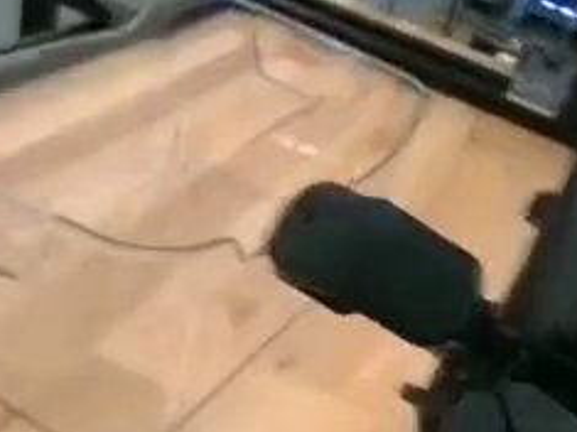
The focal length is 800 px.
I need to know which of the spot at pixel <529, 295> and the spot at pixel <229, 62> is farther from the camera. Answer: the spot at pixel <229, 62>
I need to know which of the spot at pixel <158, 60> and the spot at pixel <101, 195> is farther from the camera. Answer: the spot at pixel <158, 60>
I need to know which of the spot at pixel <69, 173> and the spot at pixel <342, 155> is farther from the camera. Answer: the spot at pixel <342, 155>
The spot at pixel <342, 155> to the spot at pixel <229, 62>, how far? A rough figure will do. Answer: 15 cm
